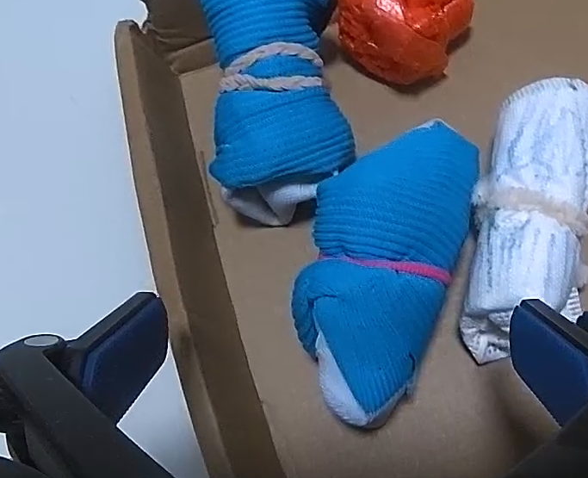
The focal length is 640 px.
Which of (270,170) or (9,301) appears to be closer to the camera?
(270,170)

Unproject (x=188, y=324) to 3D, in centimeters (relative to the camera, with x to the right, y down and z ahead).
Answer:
(-3.2, 2.6, 20.2)

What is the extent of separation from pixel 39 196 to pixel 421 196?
0.17 meters

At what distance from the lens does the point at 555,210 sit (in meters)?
0.20

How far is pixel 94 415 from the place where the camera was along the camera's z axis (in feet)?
0.28

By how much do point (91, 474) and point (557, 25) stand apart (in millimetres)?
253

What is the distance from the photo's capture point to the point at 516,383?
215 millimetres

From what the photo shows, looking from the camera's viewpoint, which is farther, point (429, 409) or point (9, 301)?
point (9, 301)

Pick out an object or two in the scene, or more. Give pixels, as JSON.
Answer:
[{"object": "pink band", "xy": [392, 265]}]

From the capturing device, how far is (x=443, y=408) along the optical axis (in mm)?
220

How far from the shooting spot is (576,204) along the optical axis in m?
0.20

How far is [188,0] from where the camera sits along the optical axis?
252 millimetres

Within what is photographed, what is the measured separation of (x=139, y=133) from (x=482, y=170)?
0.12 m

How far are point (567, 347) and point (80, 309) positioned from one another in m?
0.20

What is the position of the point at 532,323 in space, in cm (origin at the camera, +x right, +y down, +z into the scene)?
(4.9, 1.8, 13.3)

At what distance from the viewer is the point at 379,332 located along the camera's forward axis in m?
0.20

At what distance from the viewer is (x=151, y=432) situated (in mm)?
241
